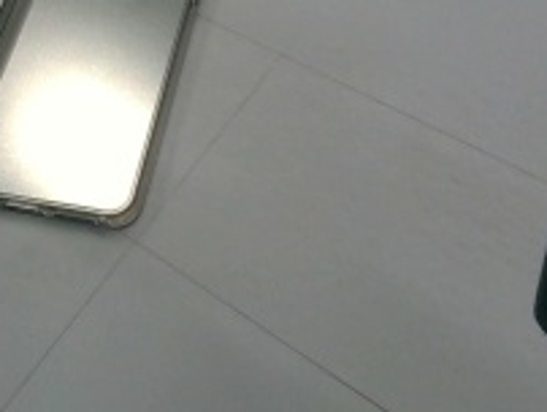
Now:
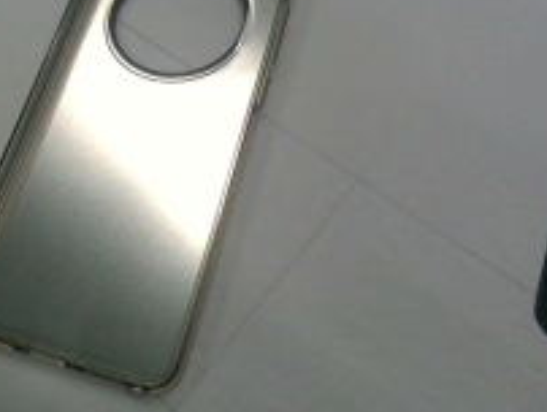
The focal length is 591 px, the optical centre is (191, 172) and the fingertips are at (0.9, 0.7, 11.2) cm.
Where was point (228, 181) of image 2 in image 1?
[170, 65]
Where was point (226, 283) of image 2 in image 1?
[174, 139]
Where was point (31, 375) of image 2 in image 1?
[9, 226]
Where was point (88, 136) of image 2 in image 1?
[50, 41]
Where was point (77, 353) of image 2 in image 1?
[49, 200]
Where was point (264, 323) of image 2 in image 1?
[209, 168]
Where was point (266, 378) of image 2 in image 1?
[212, 207]
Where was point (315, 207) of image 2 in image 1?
[244, 78]
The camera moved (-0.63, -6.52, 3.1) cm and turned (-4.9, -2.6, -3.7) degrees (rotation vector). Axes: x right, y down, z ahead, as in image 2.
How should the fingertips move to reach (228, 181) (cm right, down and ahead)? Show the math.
Same point in image 1: (170, 65)
Lens distortion: small
With the camera's turn undone = (170, 65) rotated by (4.9, 2.6, 3.7) degrees = (205, 12)
Parallax in y = 12 − 181 = -169 px
Pixels from centre = 12 − 172 = -160 px
Depth = (focal length × move down − pixels from centre × move ahead) ÷ parallax = (591 × (-6.52) − (-160) × 3.1) ÷ (-169) = (-3853.32 − (-496)) ÷ (-169) = -3357.32 ÷ (-169) = 19.9 cm
Right of the camera = (x − centre x) × depth ÷ focal length = (228 − 191) × 19.9 ÷ 591 = 1.2 cm
Down from the camera = (y − centre y) × depth ÷ focal length = (181 − 172) × 19.9 ÷ 591 = 0.3 cm
Offset = (right, down, depth) − fingertips = (1.2, 0.3, 19.9) − (0.9, 0.7, 11.2) = (0.3, -0.4, 8.7) cm
Would closing now pinch that exact spot? no
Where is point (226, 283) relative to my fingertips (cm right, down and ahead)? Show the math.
Same point in image 1: (174, 139)
Lens distortion: small
With the camera's turn undone = (174, 139) rotated by (4.9, 2.6, 3.7) degrees = (205, 88)
Parallax in y = 88 − 283 = -195 px
Pixels from centre = 88 − 172 = -84 px
Depth = (focal length × move down − pixels from centre × move ahead) ÷ parallax = (591 × (-6.52) − (-84) × 3.1) ÷ (-195) = (-3853.32 − (-260.4)) ÷ (-195) = -3592.92 ÷ (-195) = 18.4 cm
Right of the camera = (x − centre x) × depth ÷ focal length = (226 − 191) × 18.4 ÷ 591 = 1.1 cm
Down from the camera = (y − centre y) × depth ÷ focal length = (283 − 172) × 18.4 ÷ 591 = 3.5 cm
Offset = (right, down, depth) − fingertips = (1.1, 3.5, 18.4) − (0.9, 0.7, 11.2) = (0.2, 2.8, 7.2) cm
Would closing now pinch that exact spot? no
